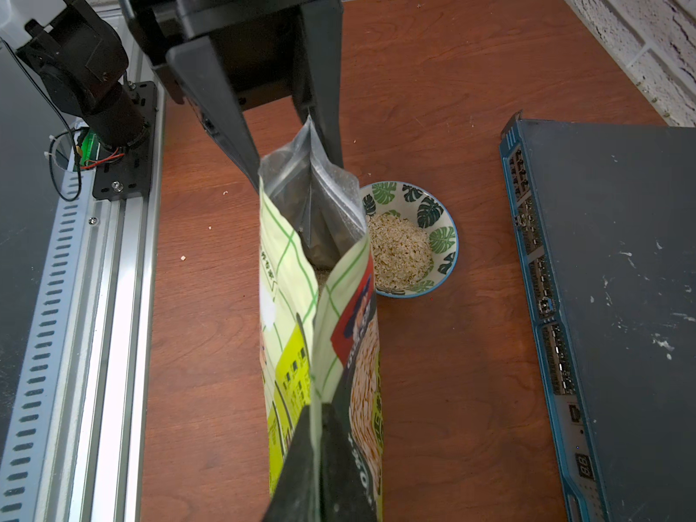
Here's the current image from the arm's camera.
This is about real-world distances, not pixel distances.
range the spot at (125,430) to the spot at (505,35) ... 74cm
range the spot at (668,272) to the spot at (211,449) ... 47cm
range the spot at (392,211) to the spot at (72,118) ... 49cm
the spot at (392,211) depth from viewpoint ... 34cm
